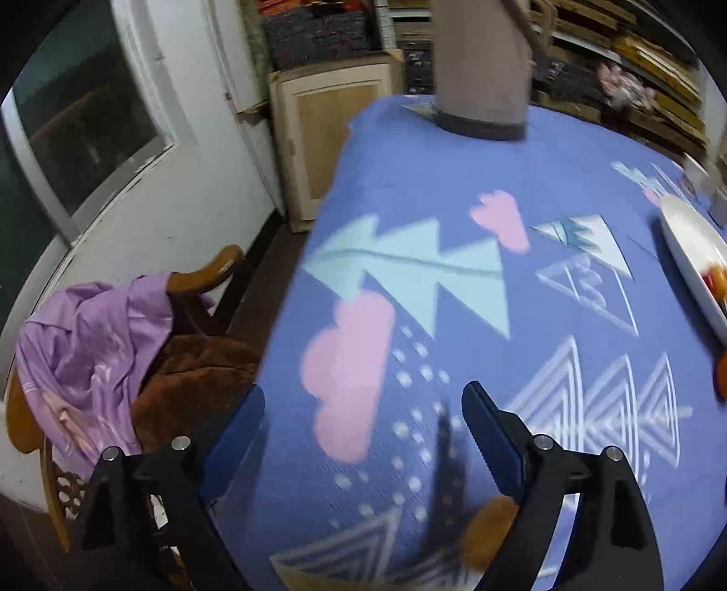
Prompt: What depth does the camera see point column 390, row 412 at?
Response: 13.7 cm

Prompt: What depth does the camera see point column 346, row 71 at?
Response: 89.9 cm

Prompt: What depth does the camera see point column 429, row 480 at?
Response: 11.5 cm

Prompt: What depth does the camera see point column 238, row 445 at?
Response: 8.4 cm

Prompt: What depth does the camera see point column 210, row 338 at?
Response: 42.6 cm

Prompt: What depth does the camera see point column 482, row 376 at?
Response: 14.4 cm

